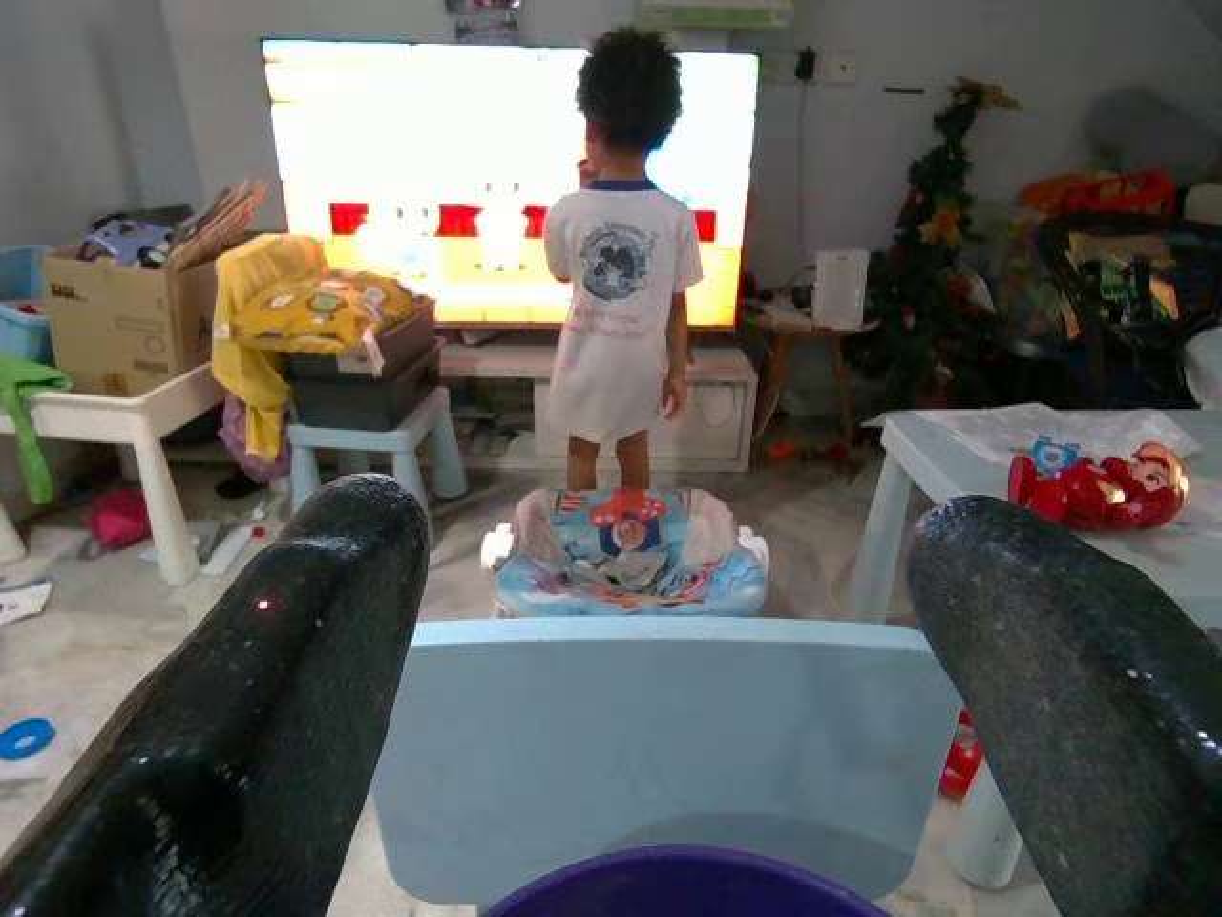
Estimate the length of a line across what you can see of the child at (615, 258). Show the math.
True size ≈ 25.6 cm
Opposite edges: (549, 260), (698, 257)
Size in the image = sqrt((698 - 549)^2 + (260 - 257)^2) = 149 px
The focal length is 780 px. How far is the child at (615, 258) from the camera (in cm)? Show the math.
Depth = focal length * true size / size in the image = 780 * 25.6 / 149 = 134.0 cm
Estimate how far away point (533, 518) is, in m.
1.30
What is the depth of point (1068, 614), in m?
0.07
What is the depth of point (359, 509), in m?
0.09
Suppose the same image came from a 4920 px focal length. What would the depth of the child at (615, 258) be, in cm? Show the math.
Depth = focal length * true size / size in the image = 4920 * 25.6 / 149 = 845.3 cm
